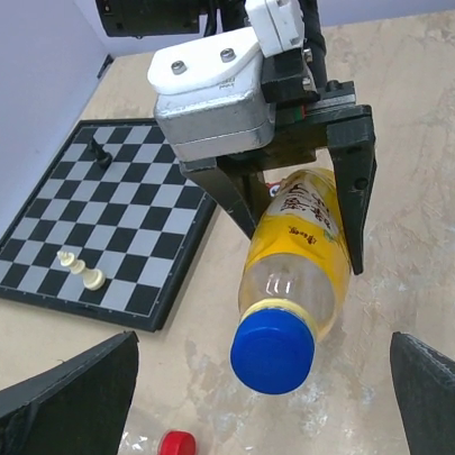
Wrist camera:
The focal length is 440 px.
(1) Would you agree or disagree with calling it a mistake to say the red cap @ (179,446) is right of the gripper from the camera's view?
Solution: agree
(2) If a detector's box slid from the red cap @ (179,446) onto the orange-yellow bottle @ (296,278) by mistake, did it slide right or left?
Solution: right
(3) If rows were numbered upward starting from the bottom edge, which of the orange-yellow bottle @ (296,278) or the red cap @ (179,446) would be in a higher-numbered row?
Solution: the orange-yellow bottle
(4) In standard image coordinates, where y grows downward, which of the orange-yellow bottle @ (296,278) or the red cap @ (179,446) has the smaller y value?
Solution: the orange-yellow bottle
